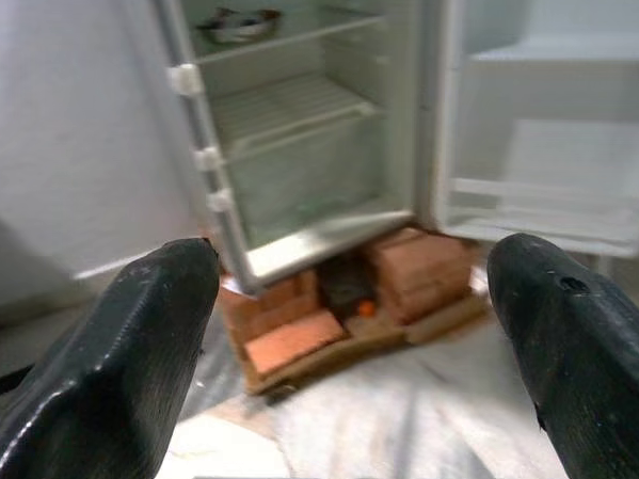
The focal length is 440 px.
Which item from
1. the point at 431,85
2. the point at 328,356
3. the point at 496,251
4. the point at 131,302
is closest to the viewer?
the point at 131,302

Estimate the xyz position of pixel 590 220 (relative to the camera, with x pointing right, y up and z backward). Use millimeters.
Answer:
(512, 36, -799)

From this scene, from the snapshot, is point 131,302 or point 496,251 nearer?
point 131,302

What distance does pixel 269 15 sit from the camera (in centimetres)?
77.1

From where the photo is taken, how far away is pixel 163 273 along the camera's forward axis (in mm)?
75

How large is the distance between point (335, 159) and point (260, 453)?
0.616 m

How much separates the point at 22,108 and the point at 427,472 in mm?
1102

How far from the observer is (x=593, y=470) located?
6.6 centimetres

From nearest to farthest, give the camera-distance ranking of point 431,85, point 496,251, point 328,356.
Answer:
1. point 496,251
2. point 431,85
3. point 328,356

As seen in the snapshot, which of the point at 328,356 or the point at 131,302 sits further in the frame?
the point at 328,356

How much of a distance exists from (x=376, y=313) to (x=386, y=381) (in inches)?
7.28

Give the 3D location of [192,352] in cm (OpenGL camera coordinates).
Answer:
(-2.6, -2.3, -8.9)

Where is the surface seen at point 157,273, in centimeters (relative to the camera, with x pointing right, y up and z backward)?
(-2.8, -0.6, -7.4)

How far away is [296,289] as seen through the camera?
3.147ft

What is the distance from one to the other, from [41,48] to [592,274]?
3.622ft

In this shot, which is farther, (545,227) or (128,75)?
(128,75)

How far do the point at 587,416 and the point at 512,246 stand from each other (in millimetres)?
37

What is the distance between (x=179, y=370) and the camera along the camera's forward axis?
0.265ft

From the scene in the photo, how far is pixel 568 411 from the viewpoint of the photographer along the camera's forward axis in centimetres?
7.0

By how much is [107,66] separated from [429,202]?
2.514 feet

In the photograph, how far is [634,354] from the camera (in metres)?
0.058

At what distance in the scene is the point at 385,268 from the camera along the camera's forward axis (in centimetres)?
97.1

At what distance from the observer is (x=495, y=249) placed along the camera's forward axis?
99 mm
